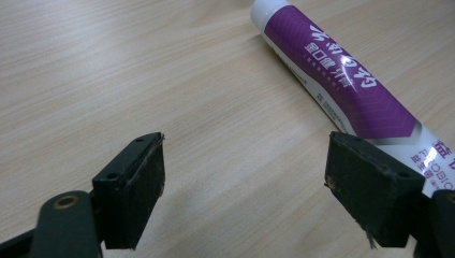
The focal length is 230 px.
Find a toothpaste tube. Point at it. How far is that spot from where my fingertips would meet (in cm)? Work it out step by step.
Where the fingertips would meet: at (248, 142), depth ≈ 11.2 cm
Toothpaste tube: at (367, 113), depth ≈ 12.1 cm
Forward = object depth − fingertip depth = 12.1 − 11.2 = 0.9 cm
Right of the fingertips ≈ 6.3 cm
Down from the fingertips ≈ -1.5 cm
Straight-line distance = √(forward² + right² + down²) = √(0.9² + 6.3² + (-1.5)²) = 6.5 cm
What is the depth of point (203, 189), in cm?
11.9
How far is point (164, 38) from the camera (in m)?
0.186
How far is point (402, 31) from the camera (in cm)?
20.7
